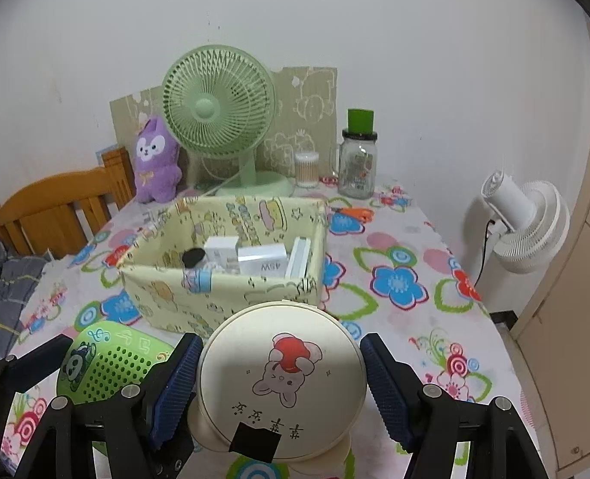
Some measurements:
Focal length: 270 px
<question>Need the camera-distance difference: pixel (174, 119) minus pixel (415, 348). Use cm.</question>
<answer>By about 16.2 centimeters.</answer>
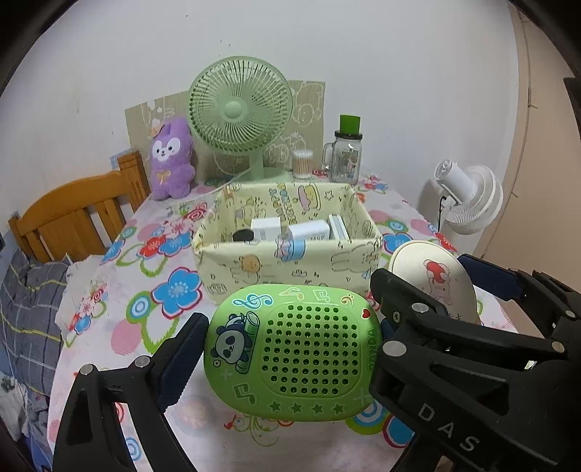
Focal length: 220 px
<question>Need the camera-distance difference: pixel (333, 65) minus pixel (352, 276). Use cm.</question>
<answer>By about 22.3 centimeters.</answer>
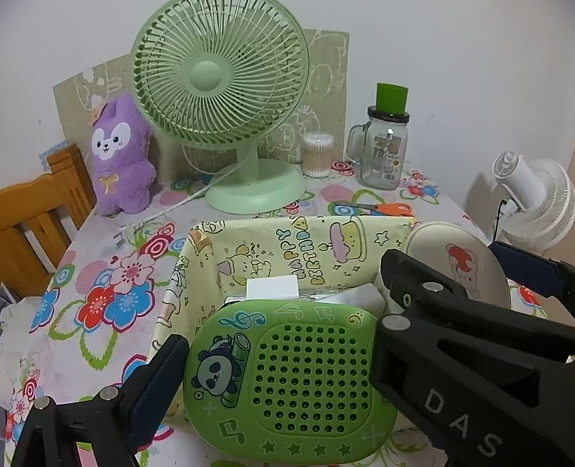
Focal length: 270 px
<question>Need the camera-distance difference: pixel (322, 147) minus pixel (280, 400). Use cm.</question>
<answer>By about 36.7 centimeters.</answer>
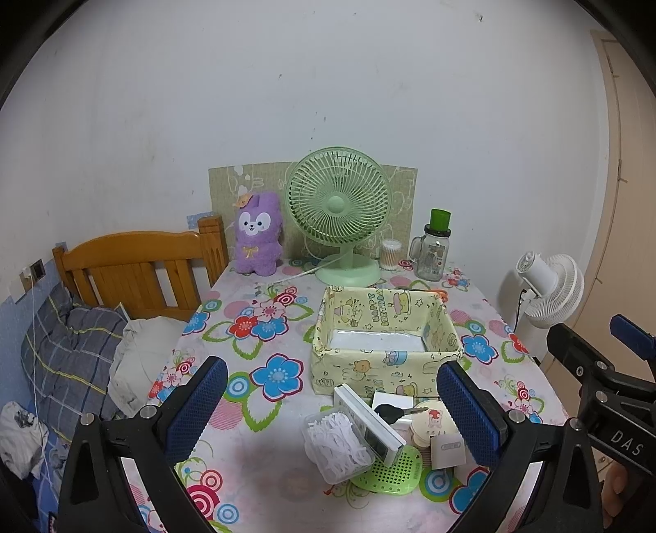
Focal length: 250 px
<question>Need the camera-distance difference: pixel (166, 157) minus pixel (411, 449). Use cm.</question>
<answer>By about 30.6 centimeters.</answer>
